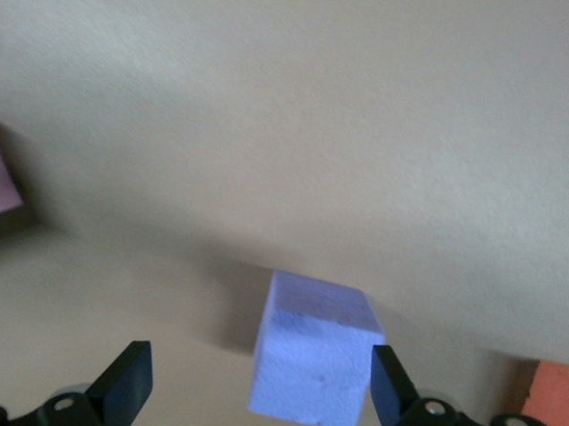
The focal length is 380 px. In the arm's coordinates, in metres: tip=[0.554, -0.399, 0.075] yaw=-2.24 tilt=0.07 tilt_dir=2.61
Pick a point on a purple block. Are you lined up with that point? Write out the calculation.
Purple block: pixel (319, 332)
Where the gripper would land: (264, 342)
Gap right in the picture ≈ 0.027 m
Gap up in the picture ≈ 0.005 m
Picture right, in the arm's axes = (cos(yaw), sin(yaw)) = (cos(-2.24), sin(-2.24)) = (-0.620, -0.784)
Picture up, in the arm's axes = (-sin(yaw), cos(yaw)) = (0.784, -0.620)
Move = gap right × picture right + gap up × picture up = 0.027 × (-0.620, -0.784) + 0.005 × (0.784, -0.620) = (-0.013, -0.024) m
Target = tip + move = (0.554, -0.399) + (-0.013, -0.024) = (0.541, -0.423) m
Distance to move = √((-0.013)² + (-0.024)²) = 0.027 m
Lined up (within 0.02 m)? 0.027 ≥ 0.02, so no
